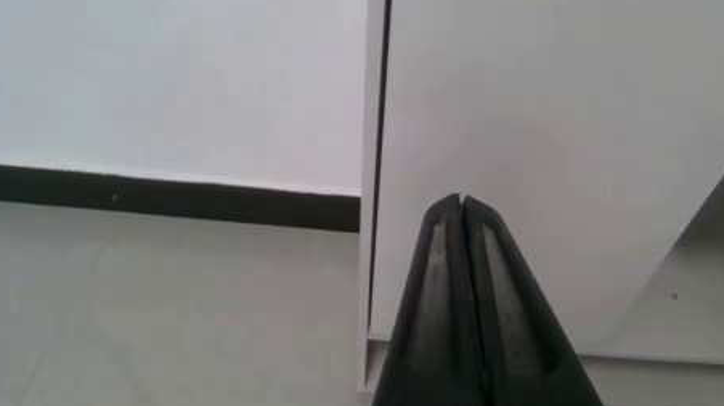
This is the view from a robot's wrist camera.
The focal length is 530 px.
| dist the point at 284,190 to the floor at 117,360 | 0.193 metres. |
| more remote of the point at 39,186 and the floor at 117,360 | The point at 39,186. |
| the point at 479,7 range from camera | 0.180 metres. |
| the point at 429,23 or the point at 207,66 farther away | The point at 207,66. |
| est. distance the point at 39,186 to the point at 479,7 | 0.471 metres. |
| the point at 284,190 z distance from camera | 0.485 metres. |
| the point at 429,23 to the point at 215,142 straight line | 0.311 metres. |
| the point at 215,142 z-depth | 0.460 metres. |
